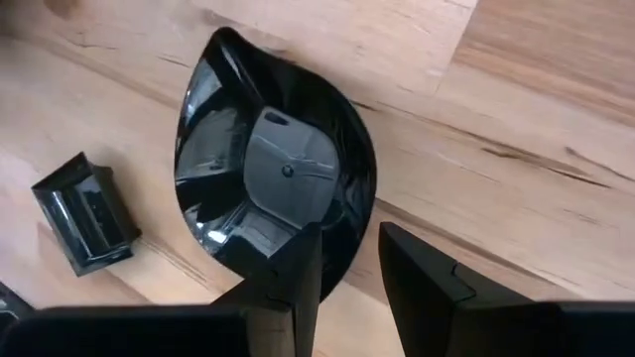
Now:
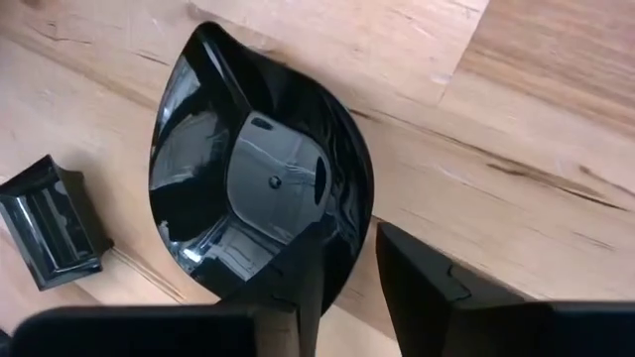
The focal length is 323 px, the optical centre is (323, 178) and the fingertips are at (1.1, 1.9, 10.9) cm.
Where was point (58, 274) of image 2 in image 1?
[91, 261]
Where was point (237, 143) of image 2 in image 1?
[252, 137]
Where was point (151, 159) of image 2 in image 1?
[176, 151]
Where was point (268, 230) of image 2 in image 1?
[283, 215]
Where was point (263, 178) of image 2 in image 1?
[277, 168]
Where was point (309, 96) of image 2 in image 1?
[316, 92]
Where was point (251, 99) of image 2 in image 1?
[264, 95]
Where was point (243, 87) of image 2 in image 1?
[257, 85]
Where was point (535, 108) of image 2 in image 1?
[523, 96]
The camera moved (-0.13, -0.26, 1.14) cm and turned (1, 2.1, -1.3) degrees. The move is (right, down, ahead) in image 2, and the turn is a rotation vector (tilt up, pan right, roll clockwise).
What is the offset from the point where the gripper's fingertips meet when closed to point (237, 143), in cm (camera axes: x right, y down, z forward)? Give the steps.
In image 1: (252, 137)
Lens distortion: small
Without the rotation = (252, 137) rotated by (-1, -2.1, 1.3) degrees = (241, 141)
Disparity in x = 241 - 237 = 4 px, too small to triangulate
Depth by eye ~ 10.7 cm
Right of the camera = (x - centre x) * depth / focal length = (237 - 323) * 10.7 / 323 = -2.8 cm
Down from the camera = (y - centre y) * depth / focal length = (143 - 178) * 10.7 / 323 = -1.2 cm
From the fingertips = (right, down, depth) - fingertips = (-2.8, -1.2, 10.7) - (1.1, 1.9, 10.9) = (-3.9, -3.1, -0.2) cm
Between the fingers? no
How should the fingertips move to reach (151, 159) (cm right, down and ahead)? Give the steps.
In image 1: (176, 151)
Lens distortion: small, but the shift is too small to rely on once the turn is undone
Depth by eye ~ 11.9 cm
Right of the camera = (x - centre x) * depth / focal length = (151 - 323) * 11.9 / 323 = -6.3 cm
Down from the camera = (y - centre y) * depth / focal length = (159 - 178) * 11.9 / 323 = -0.7 cm
From the fingertips = (right, down, depth) - fingertips = (-6.3, -0.7, 11.9) - (1.1, 1.9, 10.9) = (-7.4, -2.6, 1.0) cm
Between the fingers? no
